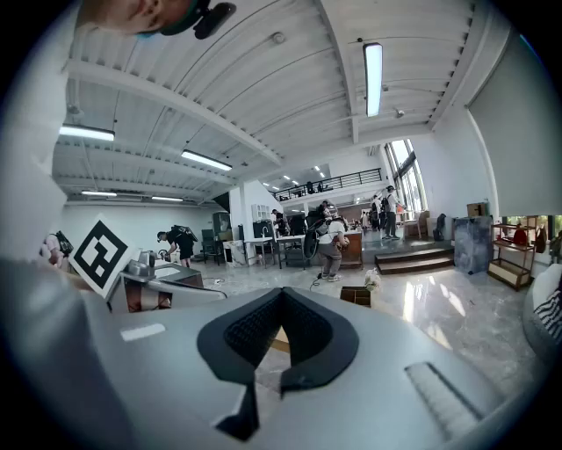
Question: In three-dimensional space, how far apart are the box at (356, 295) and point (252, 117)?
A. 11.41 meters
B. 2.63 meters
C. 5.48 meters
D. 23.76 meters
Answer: B

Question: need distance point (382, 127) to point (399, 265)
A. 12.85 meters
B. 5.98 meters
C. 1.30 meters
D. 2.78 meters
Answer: D

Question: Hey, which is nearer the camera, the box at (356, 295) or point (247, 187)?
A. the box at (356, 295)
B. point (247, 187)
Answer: A

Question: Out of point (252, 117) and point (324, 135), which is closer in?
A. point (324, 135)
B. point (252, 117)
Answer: B

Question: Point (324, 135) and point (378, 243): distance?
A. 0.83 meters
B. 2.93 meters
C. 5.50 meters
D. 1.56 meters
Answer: B

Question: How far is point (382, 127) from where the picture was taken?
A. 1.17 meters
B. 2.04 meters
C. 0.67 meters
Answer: B

